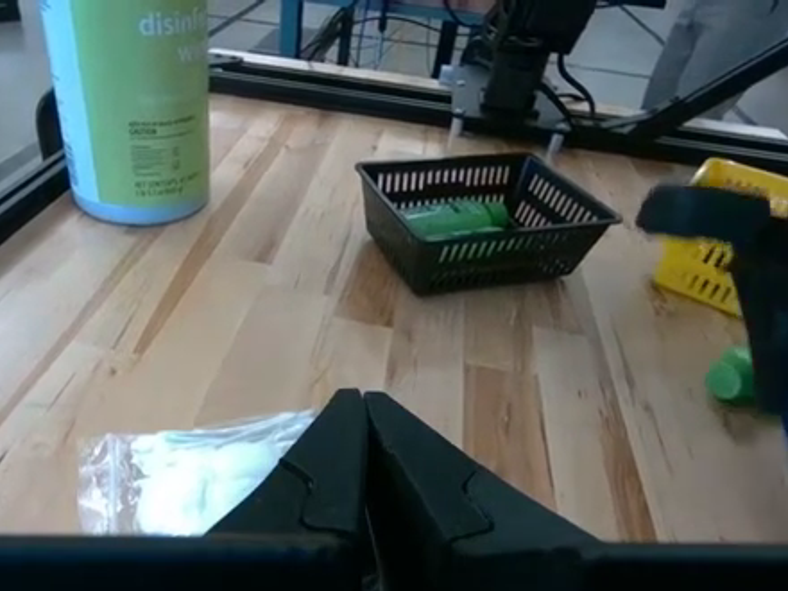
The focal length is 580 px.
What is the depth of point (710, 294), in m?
0.405
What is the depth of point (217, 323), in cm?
35.6
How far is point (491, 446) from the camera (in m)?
0.295
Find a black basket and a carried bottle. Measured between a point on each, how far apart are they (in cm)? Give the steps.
Black basket: pixel (532, 251), depth ≈ 38.9 cm
Carried bottle: pixel (126, 45), depth ≈ 35.6 cm
Difference in the image plane ≈ 29.0 cm
Depth difference = 38.9 - 35.6 = 3.3 cm
Distance = √(difference in the image plane² + depth difference²) = √(29.0² + 3.3²) = 29.2 cm
